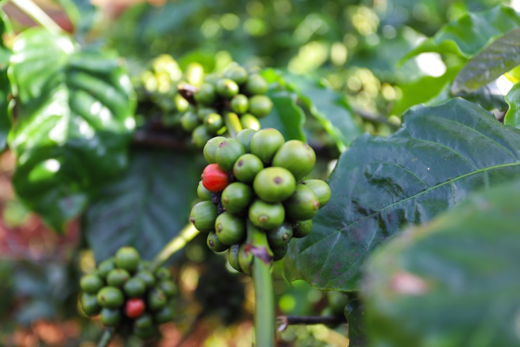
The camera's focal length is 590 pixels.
Q1. Who is nearer to the camera, the green stem at (174, 246) or the green coffee cherry at (295, 158)?
A1. The green coffee cherry, I think.

Q2. Estimate the distance from the camera to the thin twig at (308, 320). (Unit: cm) Round it.
A2. Estimated at 24 cm.

Q3. For this image, determine the depth of the cluster of coffee cherries at (257, 191). (Unit: cm) Round it.
A3. I'd say 19 cm.

Q4. Which is at a greater distance from the camera, the spot at pixel (284, 93) or the spot at pixel (341, 273)?
A4. The spot at pixel (284, 93) is deeper.

Q5. What's the depth of the spot at pixel (441, 120) in this frame? (Unit: cm) Round it.
A5. Roughly 22 cm from the viewpoint.

Q6. Camera-to-spot at pixel (347, 272) range? (Unit: cm) Round it.
A6. 21 cm.

